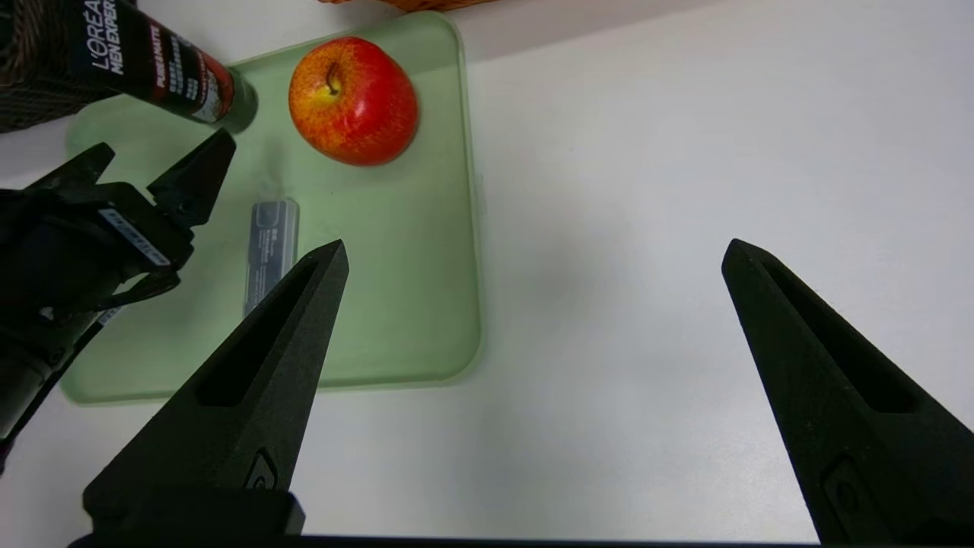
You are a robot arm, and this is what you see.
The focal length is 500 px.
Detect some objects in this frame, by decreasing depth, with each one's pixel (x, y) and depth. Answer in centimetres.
- green tray: [409, 313], 34.5 cm
- red apple: [348, 98], 29.8 cm

